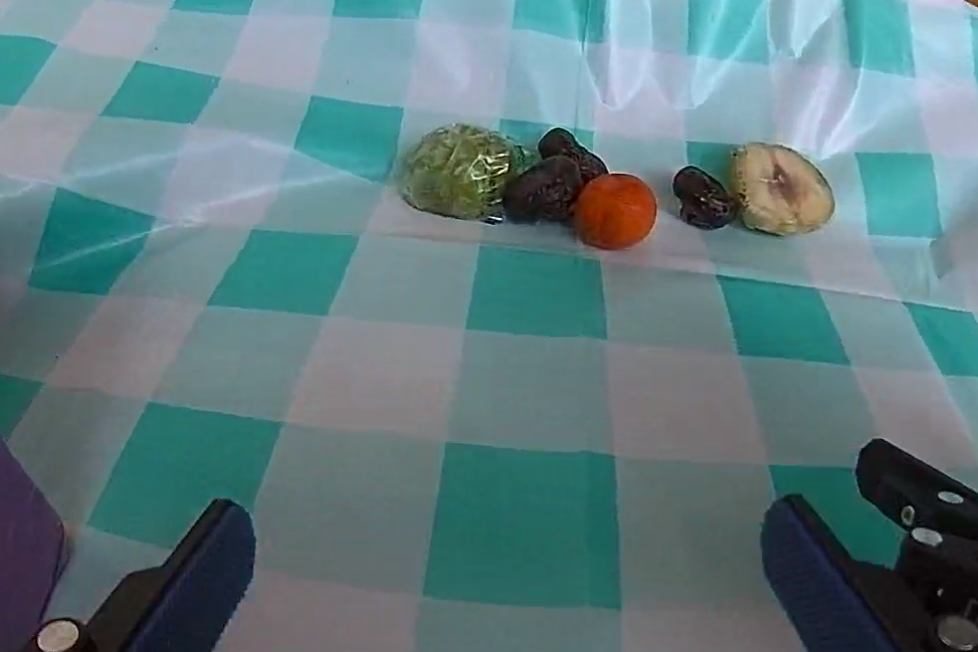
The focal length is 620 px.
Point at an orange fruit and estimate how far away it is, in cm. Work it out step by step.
Location: (615, 212)
Edges: (575, 211), (656, 211)
Apparent span = 656 - 575 = 81 px
Real span ~ 3.8 cm
Distance = focal length * real span / apparent span = 620 * 3.8 / 81 = 29.1 cm
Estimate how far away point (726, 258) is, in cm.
30.0
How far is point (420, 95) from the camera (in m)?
0.35
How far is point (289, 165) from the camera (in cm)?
30.8
